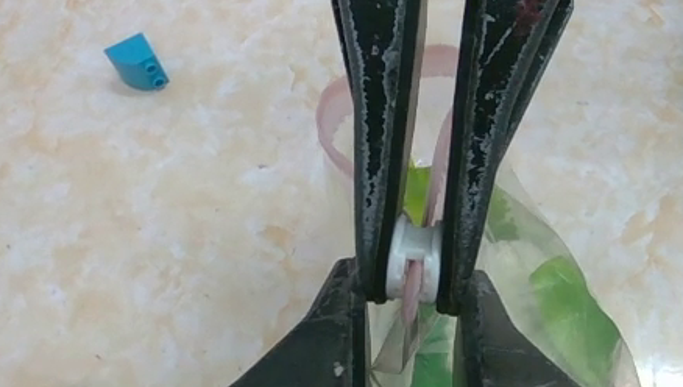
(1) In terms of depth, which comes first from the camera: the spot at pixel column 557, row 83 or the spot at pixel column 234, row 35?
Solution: spot at pixel column 557, row 83
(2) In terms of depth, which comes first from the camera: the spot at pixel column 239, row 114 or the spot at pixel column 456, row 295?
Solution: spot at pixel column 456, row 295
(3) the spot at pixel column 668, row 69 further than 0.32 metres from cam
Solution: Yes.
